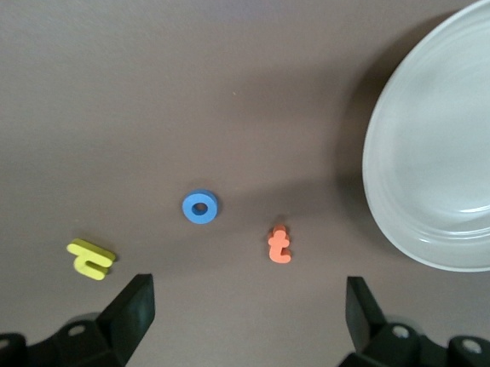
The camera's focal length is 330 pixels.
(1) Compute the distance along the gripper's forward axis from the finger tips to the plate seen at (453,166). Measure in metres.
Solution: 0.086 metres
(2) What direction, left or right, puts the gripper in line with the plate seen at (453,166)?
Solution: Right
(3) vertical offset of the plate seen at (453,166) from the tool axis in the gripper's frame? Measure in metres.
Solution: 0.048 metres up
